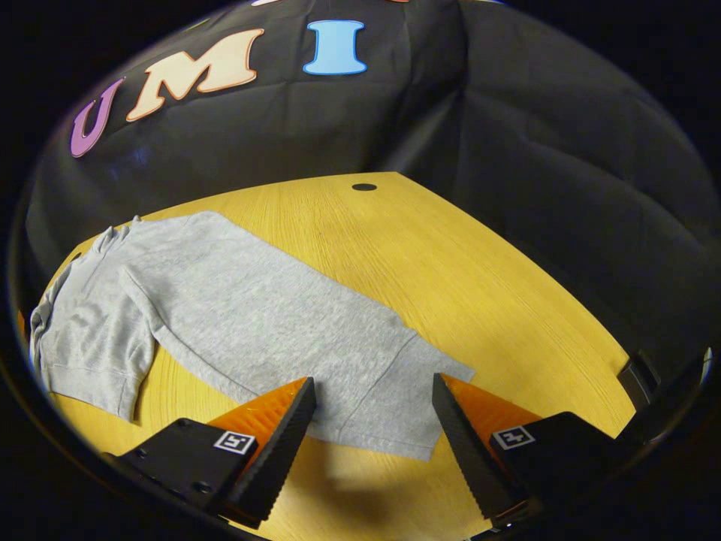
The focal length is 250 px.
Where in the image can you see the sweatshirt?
[140, 300]

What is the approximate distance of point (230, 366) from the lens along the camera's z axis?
0.489ft

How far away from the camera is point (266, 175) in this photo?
0.564m

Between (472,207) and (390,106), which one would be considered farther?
(472,207)

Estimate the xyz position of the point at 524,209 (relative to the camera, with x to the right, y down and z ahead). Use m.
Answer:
(0.432, -0.190, 0.515)

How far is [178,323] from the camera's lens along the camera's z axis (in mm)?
175

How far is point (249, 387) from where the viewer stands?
0.137m

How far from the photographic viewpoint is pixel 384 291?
240 mm

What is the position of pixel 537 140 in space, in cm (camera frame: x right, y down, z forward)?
(44.1, -38.4, 40.0)

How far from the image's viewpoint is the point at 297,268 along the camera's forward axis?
24.9 cm

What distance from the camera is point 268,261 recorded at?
260mm

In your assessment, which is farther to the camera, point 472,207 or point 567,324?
point 472,207

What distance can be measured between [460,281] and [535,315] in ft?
0.317

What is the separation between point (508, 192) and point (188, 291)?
0.728 m

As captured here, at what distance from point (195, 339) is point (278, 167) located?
54.9cm

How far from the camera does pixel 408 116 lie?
553mm

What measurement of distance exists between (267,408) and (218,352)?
9.0 cm

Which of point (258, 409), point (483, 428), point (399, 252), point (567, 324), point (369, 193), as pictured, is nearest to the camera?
point (483, 428)
